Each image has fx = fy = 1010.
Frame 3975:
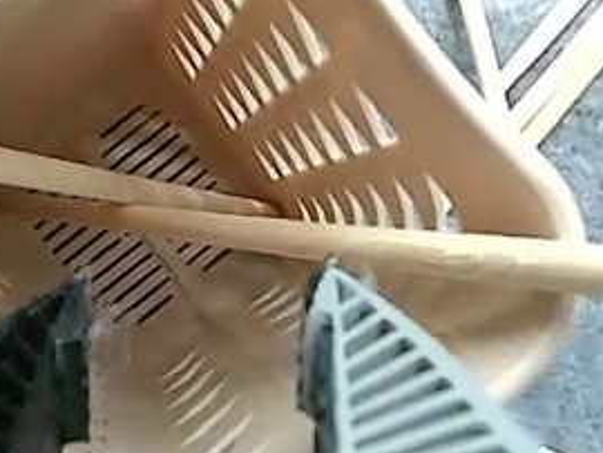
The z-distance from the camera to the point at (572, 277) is 140 millimetres.
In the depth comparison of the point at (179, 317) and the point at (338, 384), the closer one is the point at (338, 384).
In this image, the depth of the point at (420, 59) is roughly 150 millimetres.
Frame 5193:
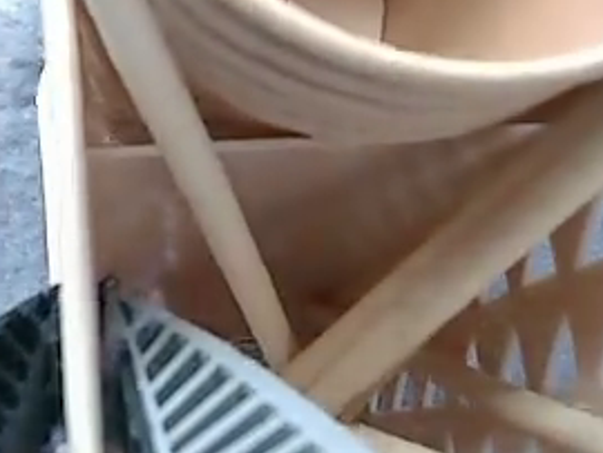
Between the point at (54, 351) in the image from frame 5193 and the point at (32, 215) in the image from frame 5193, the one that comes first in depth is the point at (54, 351) in the image from frame 5193.
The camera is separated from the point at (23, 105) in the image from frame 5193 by 294 millimetres.
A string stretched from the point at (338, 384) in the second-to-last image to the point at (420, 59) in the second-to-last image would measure 59 millimetres.
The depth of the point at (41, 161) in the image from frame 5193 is 293 millimetres.
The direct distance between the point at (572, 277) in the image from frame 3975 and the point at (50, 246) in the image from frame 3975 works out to 139 millimetres.
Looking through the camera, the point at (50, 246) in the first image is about 241 millimetres away.
